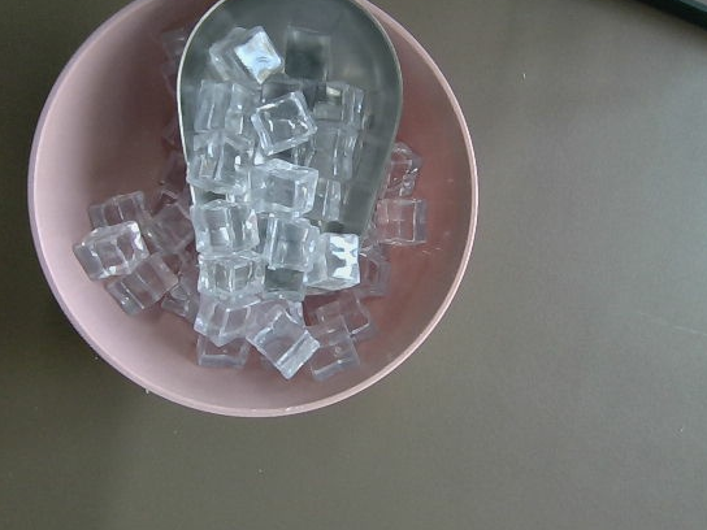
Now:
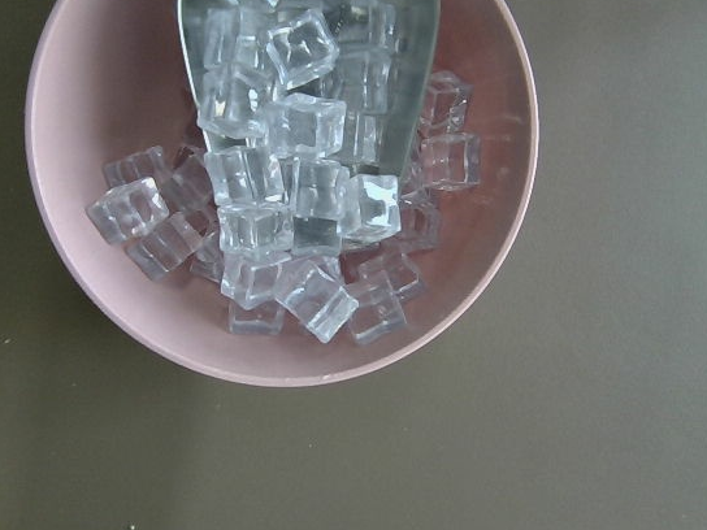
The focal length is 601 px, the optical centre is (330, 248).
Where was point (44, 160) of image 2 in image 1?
[42, 203]
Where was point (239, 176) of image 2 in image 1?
[221, 228]
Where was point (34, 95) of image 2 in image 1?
[38, 144]
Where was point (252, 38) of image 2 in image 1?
[239, 107]
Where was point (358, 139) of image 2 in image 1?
[326, 201]
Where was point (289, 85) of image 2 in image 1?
[270, 152]
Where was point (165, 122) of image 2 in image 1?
[145, 168]
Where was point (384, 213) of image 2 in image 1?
[346, 267]
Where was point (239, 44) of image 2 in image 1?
[228, 114]
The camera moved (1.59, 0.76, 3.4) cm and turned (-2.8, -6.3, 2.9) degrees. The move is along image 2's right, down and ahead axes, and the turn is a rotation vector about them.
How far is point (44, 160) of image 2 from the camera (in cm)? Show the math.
In image 1: (42, 203)
Lens distortion: small
With the camera's turn undone = (42, 203) rotated by (2.8, 6.3, -2.9) degrees = (116, 188)
Shift in x = 116 − 44 = 72 px
Pixels from centre = 116 − 330 = -214 px
Depth = (focal length × move right − pixels from centre × move ahead) ÷ shift = (601 × 1.59 − (-214) × 3.4) ÷ 72 = (955.59 − (-727.6)) ÷ 72 = 1683.19 ÷ 72 = 23.4 cm
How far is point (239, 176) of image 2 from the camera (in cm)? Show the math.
In image 1: (221, 228)
Lens distortion: small
With the camera's turn undone = (221, 228) rotated by (2.8, 6.3, -2.9) degrees = (286, 203)
Shift in x = 286 − 239 = 47 px
Pixels from centre = 286 − 330 = -44 px
Depth = (focal length × move right − pixels from centre × move ahead) ÷ shift = (601 × 1.59 − (-44) × 3.4) ÷ 47 = (955.59 − (-149.6)) ÷ 47 = 1105.19 ÷ 47 = 23.5 cm
